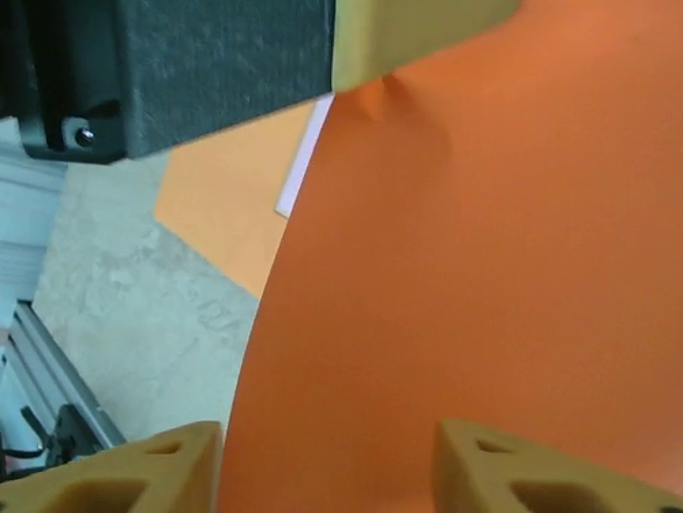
Which one is closer to the lens, the surface at column 363, row 15 or the surface at column 79, row 334, in this image? Use a full sentence. The surface at column 363, row 15 and the surface at column 79, row 334 differ in depth, and the closer of them is the surface at column 363, row 15.
Distance from the surface at column 172, row 261 to the surface at column 206, row 157? Use a full sentence. From the surface at column 206, row 157 to the surface at column 172, row 261 it is 8.5 cm.
Estimate how far from the lens the surface at column 36, row 44 is. Use a full sentence. The surface at column 36, row 44 sits 8.1 cm from the camera.
Please report the distance between the lens and the surface at column 206, row 157. Use a full sentence. The surface at column 206, row 157 appears at a camera distance of 39.9 cm.
Tell me if the surface at column 214, row 210 is nearer to the camera than 20 cm. No
Say how far the surface at column 79, row 334 is from the surface at column 265, row 109. Use a full sentence. The surface at column 79, row 334 and the surface at column 265, row 109 sit about 50.8 cm from each other.
